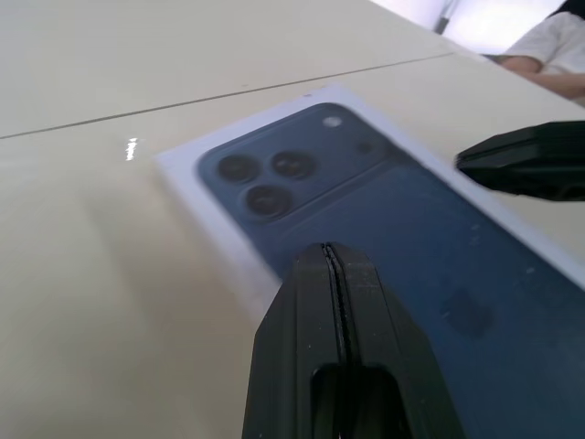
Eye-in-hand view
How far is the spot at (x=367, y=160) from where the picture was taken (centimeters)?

~14.9 cm

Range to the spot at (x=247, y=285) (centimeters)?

~11.7 cm

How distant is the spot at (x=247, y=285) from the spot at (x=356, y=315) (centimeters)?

~5.8 cm

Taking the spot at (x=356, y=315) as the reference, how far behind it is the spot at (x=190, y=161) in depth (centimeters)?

~7.4 cm

